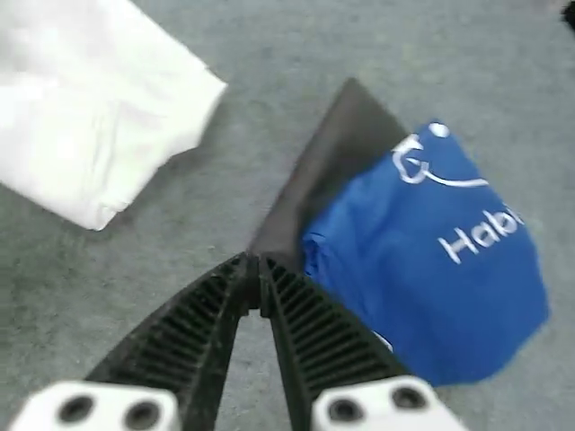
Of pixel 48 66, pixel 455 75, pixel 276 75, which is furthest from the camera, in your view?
pixel 455 75

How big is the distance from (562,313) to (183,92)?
39.5cm

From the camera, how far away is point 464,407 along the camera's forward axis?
1.201 ft

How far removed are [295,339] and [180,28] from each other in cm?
25.3

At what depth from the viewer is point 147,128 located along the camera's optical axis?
0.273 meters

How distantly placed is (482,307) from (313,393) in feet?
0.770

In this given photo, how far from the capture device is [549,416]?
0.394 metres

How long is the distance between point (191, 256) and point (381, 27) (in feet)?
0.747

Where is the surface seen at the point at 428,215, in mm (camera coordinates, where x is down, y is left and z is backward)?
(3, -99, -279)

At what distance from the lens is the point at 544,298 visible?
291mm

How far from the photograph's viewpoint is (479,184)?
0.933 ft

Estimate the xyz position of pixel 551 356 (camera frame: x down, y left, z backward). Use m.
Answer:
(0.139, -0.256, -0.389)

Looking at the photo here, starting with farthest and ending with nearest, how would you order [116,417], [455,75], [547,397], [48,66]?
[547,397] → [455,75] → [48,66] → [116,417]

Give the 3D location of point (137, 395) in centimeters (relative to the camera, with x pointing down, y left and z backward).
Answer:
(3.3, 2.6, -7.4)

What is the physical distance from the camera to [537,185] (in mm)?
371

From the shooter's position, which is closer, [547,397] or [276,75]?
[276,75]

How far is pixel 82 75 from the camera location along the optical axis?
26.5cm

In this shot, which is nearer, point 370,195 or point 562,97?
point 370,195

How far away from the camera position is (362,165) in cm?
29.2

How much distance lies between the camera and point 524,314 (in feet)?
0.930

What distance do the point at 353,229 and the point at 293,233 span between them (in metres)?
0.039

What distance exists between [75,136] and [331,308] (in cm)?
22.9
